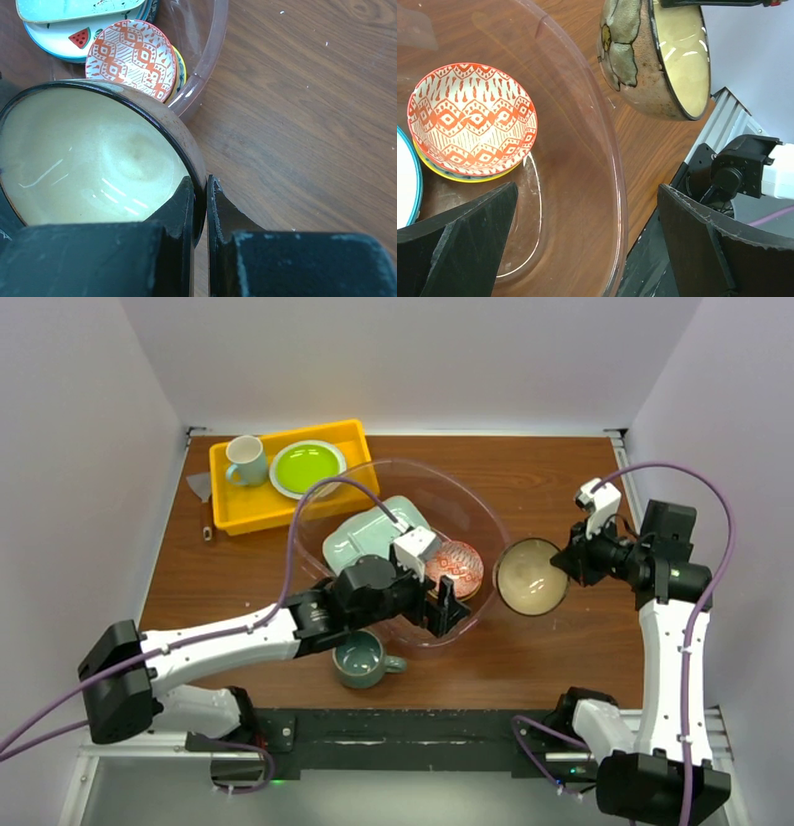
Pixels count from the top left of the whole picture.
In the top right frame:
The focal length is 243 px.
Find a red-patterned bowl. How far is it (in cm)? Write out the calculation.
Position in the image: (471, 117)
Opposite edges: (472, 63), (472, 182)
Apparent span = 182 − 63 = 119 px
Physical span ≈ 12.5 cm
Distance from the camera = focal length × physical span ÷ apparent span = 243 × 12.5 ÷ 119 = 25.5 cm
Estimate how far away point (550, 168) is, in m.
0.353
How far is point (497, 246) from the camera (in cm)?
11.9
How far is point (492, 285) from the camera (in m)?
0.115
